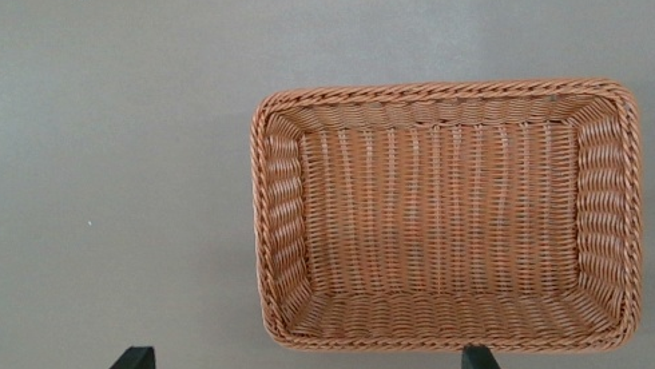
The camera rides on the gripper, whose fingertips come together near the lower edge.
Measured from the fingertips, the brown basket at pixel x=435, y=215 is 36.8 cm away.
